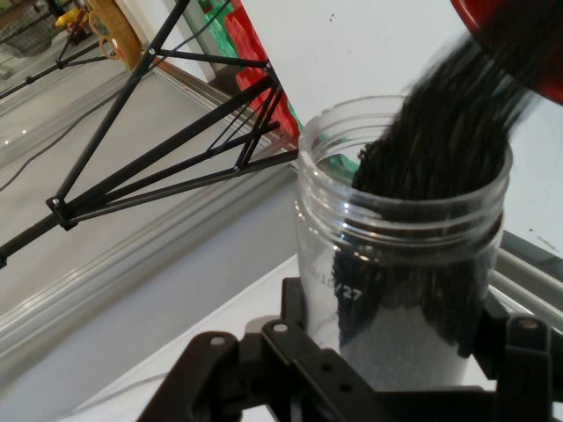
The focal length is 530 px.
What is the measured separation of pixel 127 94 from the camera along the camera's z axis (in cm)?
87.3

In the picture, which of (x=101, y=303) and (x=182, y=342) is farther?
(x=101, y=303)

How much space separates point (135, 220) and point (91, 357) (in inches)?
15.08

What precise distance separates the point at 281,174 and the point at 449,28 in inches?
31.91

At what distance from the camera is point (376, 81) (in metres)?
0.525

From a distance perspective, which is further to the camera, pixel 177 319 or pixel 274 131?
pixel 274 131

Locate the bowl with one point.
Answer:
(519, 45)

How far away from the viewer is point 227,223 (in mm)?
1142

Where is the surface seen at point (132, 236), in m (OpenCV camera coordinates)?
(-0.316, 0.053, 1.132)

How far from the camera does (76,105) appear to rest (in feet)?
8.483

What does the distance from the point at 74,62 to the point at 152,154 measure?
2.616m

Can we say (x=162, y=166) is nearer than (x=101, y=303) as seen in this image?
No

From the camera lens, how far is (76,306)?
1.086 m

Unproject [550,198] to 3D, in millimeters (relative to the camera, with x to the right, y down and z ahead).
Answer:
(197, -9, 394)

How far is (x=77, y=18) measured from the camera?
8.432ft

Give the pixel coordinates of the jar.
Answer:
(401,255)

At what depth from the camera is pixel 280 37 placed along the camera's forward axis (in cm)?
68.8

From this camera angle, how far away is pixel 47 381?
967mm

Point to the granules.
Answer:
(457,131)

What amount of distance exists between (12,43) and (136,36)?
173.3 cm
